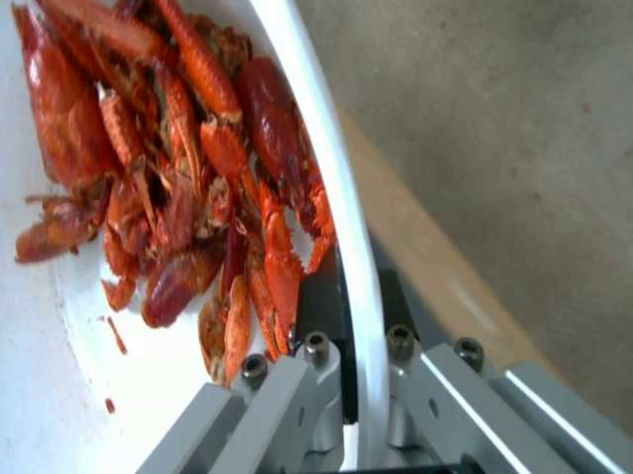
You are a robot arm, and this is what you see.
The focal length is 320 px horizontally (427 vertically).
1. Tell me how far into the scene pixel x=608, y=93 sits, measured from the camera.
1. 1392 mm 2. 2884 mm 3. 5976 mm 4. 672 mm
4
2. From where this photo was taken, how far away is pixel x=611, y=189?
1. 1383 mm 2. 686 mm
2
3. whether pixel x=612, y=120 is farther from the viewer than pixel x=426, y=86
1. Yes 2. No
2
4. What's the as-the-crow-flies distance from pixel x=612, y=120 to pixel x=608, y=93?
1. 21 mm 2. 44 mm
2
